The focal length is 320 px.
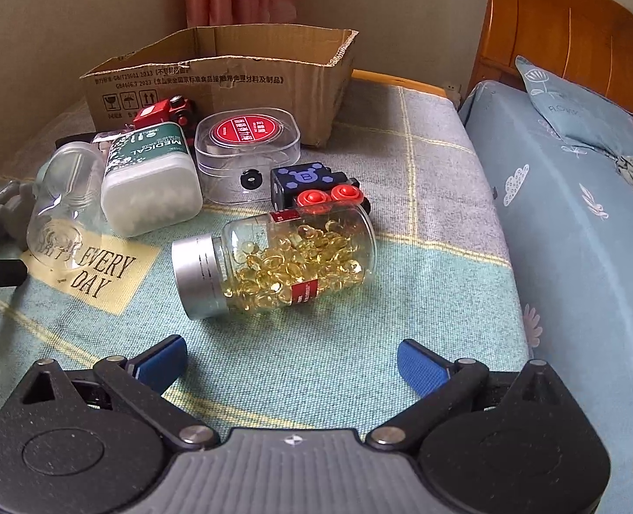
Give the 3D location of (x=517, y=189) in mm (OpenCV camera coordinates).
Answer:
(509, -172, 698)

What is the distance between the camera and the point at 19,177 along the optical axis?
0.771ft

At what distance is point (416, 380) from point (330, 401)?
1.62 inches

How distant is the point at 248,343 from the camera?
0.151m

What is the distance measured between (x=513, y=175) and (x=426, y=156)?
2.009 feet

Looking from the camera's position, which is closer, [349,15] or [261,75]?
[261,75]

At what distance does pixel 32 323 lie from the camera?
0.138 m

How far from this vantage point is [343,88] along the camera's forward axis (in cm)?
32.0

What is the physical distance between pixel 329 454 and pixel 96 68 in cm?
37.9

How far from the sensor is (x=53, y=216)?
153 millimetres

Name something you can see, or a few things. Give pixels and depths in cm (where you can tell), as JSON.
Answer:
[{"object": "green-labelled swab box", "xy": [151, 175], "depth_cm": 16.9}, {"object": "plaid mat", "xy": [413, 271], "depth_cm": 18.9}, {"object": "silver cap", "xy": [200, 277], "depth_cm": 13.2}, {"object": "wooden headboard", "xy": [566, 31]}, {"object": "black toy car", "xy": [313, 184], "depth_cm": 19.1}, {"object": "red label", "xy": [247, 130], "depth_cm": 21.2}]

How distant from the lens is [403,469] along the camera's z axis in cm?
4.7

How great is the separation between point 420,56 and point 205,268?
4.543 ft

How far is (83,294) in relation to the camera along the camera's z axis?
0.158 metres

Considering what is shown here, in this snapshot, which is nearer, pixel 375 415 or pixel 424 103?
pixel 375 415

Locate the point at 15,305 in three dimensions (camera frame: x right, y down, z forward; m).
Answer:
(-0.199, 0.031, 0.144)

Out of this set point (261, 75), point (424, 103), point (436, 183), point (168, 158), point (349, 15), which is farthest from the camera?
point (349, 15)

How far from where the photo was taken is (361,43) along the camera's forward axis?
3.670 feet
